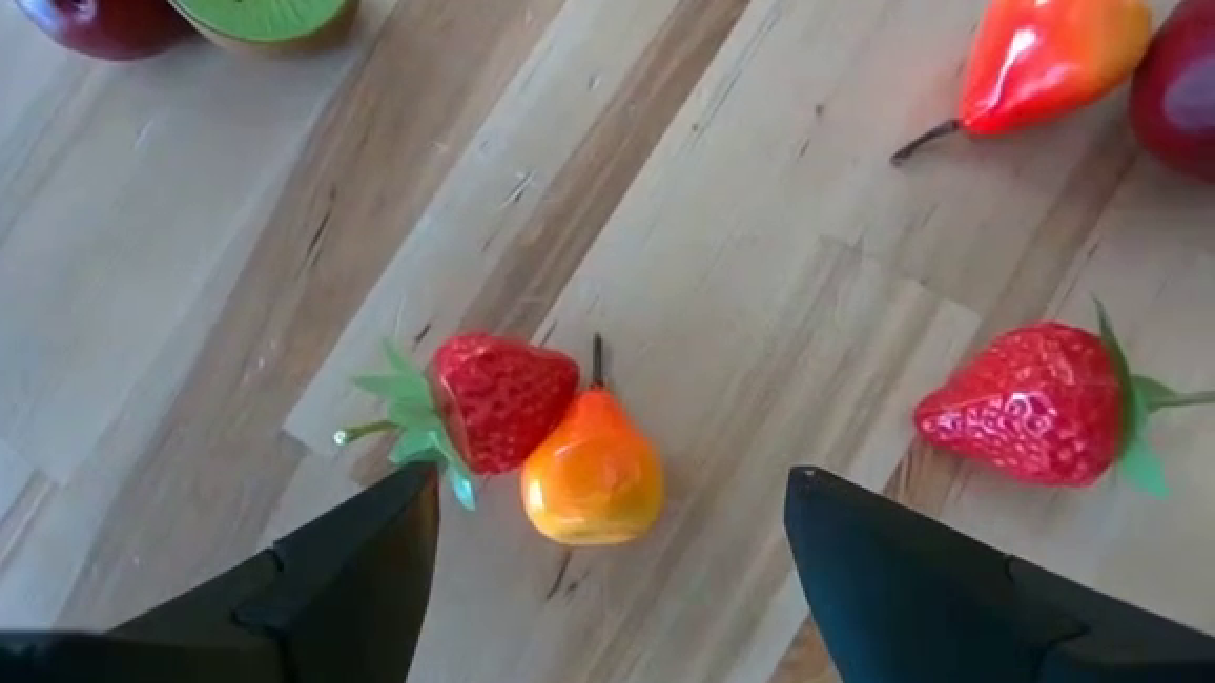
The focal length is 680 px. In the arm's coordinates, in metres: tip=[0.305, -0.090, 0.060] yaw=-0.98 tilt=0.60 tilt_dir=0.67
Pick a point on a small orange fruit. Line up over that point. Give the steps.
Small orange fruit: pixel (591, 482)
Going straight down, the gripper lands at: (606, 511)
Gap right in the picture ≈ -0.002 m
Gap up in the picture ≈ 0.005 m
Picture right, in the arm's axes = (cos(yaw), sin(yaw)) = (cos(-0.98), sin(-0.98)) = (0.557, -0.830)
Picture up, in the arm's axes = (-sin(yaw), cos(yaw)) = (0.830, 0.557)
Move = gap right × picture right + gap up × picture up = -0.002 × (0.557, -0.830) + 0.005 × (0.830, 0.557) = (0.003, 0.004) m
New position = tip + move = (0.305, -0.090) + (0.003, 0.004) = (0.308, -0.086) m
Distance to move = √(0.003² + 0.004²) = 0.005 m
Lined up already (within 0.02 m)? 0.005 < 0.02, so yes
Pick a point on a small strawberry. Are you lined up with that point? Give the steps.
Small strawberry: pixel (1043, 406)
Going straight down, the gripper lands at: (606, 511)
Gap right in the picture ≈ 0.081 m
Gap up in the picture ≈ 0.017 m
Picture right, in the arm's axes = (cos(yaw), sin(yaw)) = (cos(-0.98), sin(-0.98)) = (0.557, -0.830)
Picture up, in the arm's axes = (-sin(yaw), cos(yaw)) = (0.830, 0.557)
Move = gap right × picture right + gap up × picture up = 0.081 × (0.557, -0.830) + 0.017 × (0.830, 0.557) = (0.059, -0.058) m
New position = tip + move = (0.305, -0.090) + (0.059, -0.058) = (0.364, -0.148) m
Distance to move = √(0.059² + (-0.058)²) = 0.083 m
Lined up (within 0.02 m)? 0.083 ≥ 0.02, so no
